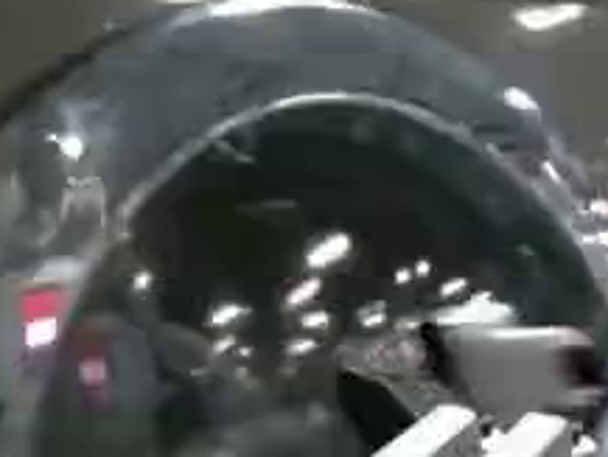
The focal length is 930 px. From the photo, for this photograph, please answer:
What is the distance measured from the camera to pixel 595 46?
70.9 centimetres

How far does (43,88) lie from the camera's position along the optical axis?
1.606 ft

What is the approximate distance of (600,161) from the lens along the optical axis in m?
0.692

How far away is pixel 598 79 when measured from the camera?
2.311 feet

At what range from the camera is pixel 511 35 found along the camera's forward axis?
2.193 ft
